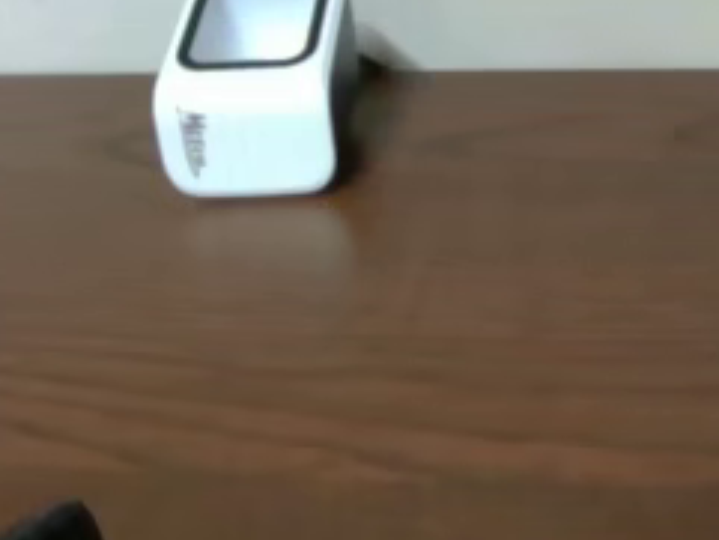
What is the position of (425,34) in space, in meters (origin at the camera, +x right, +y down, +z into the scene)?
(0.043, -0.150, 0.613)

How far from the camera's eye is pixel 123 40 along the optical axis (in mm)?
682

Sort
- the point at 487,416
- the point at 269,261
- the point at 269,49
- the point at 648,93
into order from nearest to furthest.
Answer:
the point at 487,416 < the point at 269,261 < the point at 269,49 < the point at 648,93

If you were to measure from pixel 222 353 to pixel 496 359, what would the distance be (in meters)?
0.112

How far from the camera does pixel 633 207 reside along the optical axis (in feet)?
1.478

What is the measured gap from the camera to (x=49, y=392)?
411 mm

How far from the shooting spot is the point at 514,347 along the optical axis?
381mm

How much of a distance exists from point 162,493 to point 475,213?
19.9 centimetres

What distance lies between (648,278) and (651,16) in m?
0.229

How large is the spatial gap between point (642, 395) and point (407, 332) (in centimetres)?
10.2

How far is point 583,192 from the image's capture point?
0.471m

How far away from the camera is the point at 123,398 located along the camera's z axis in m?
0.399

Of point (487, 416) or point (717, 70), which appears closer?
point (487, 416)

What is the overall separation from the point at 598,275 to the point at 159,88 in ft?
0.770

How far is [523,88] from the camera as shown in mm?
585

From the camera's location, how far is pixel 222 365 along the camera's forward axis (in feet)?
1.332

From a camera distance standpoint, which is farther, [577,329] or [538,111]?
[538,111]

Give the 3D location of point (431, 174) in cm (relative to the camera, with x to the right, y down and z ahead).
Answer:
(3.9, -5.0, 51.0)

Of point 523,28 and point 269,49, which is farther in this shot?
point 523,28

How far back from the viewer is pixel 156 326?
1.430 feet

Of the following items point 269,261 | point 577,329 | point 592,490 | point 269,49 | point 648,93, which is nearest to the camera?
point 592,490

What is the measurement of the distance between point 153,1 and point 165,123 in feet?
0.628

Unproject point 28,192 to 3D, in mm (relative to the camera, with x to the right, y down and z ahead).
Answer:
(-170, -42, 561)
